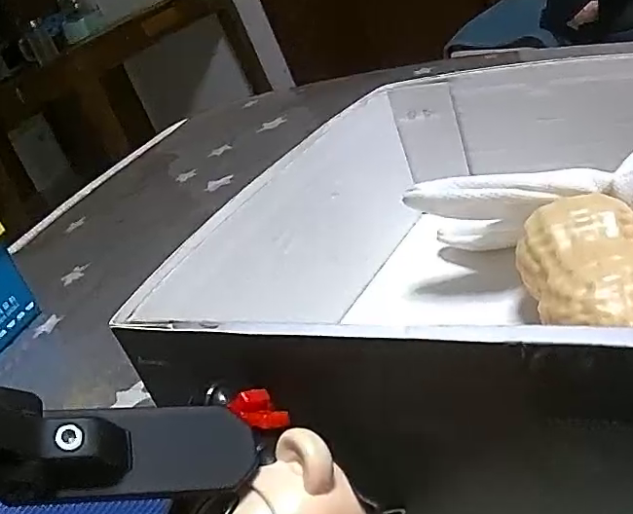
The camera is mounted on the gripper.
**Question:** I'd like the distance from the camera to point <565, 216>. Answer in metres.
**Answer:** 0.224

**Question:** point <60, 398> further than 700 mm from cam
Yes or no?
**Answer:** No

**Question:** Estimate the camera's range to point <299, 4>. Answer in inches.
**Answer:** 99.9

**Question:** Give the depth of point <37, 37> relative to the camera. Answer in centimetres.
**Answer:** 260.7

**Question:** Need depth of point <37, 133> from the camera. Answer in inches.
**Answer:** 160.6

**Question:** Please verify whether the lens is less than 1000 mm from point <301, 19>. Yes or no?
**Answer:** No

